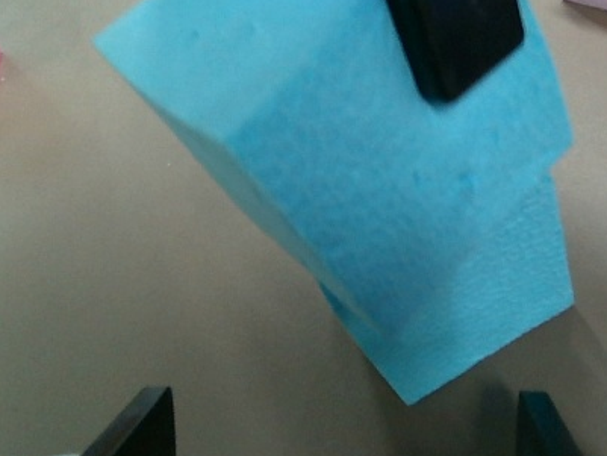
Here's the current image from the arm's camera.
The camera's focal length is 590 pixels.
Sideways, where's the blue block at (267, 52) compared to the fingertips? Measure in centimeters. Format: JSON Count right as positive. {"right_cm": -1.0}
